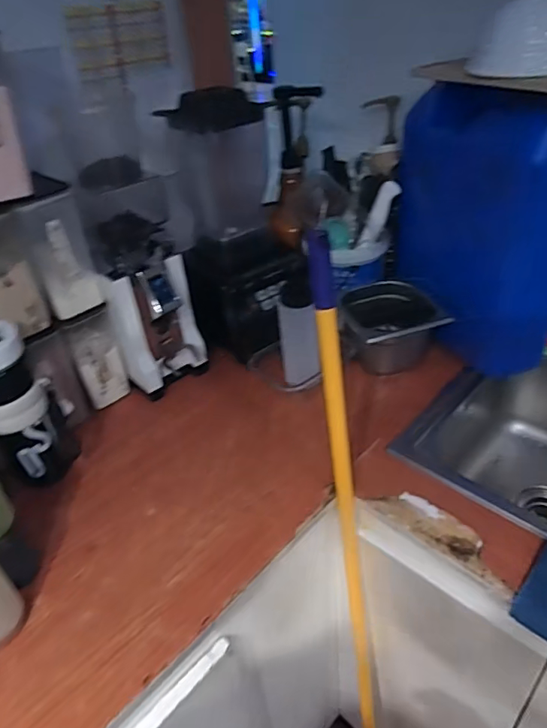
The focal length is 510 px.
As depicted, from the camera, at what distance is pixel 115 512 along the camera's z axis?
2.249 ft

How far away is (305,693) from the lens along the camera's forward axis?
0.937m

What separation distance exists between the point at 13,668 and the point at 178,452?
0.328 meters

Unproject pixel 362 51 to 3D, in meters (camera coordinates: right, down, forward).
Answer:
(0.194, -0.681, 1.106)

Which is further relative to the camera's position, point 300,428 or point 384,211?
point 384,211

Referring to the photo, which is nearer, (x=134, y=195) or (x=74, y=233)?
(x=74, y=233)

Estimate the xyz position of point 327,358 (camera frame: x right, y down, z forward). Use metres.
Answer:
(0.061, -0.006, 0.581)

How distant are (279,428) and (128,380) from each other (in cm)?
28.4

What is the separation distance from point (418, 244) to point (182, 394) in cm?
48.7

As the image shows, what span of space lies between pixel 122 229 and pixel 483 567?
67.5 centimetres

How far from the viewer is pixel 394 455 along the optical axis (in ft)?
2.377

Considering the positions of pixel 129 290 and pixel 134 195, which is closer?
pixel 129 290

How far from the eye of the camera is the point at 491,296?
768 millimetres

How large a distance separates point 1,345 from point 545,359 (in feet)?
2.815

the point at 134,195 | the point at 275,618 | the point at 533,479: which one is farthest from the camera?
the point at 533,479

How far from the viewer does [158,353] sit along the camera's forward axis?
0.842m

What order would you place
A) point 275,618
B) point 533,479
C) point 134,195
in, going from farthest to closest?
point 533,479 → point 134,195 → point 275,618

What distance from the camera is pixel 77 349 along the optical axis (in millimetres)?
793

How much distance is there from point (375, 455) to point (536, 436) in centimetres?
42.5

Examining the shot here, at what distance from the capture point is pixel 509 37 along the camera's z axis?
2.098ft

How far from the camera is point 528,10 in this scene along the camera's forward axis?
61.6 cm

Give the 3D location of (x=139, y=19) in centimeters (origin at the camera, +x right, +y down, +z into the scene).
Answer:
(-21.3, -54.9, 80.8)

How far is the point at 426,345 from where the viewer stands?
89.3 centimetres
